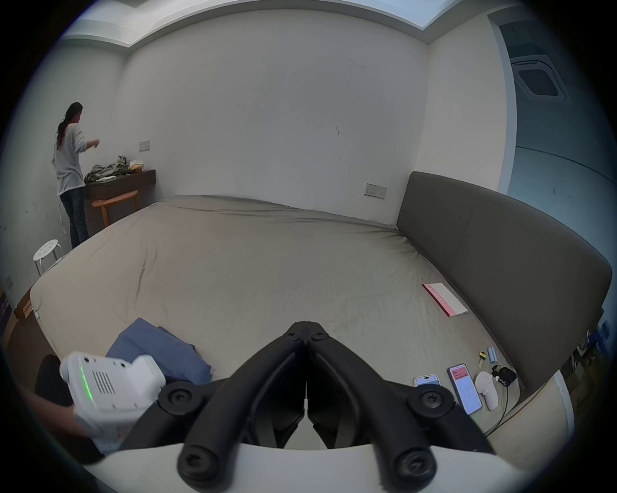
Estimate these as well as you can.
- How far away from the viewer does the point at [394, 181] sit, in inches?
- 51.8 inches
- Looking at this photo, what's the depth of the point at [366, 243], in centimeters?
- 102.3 centimeters
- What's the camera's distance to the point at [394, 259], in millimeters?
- 898 millimeters
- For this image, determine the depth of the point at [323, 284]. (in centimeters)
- 62.9 centimeters
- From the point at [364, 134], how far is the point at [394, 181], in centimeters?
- 44.1 centimeters
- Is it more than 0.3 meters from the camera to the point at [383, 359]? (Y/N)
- Y
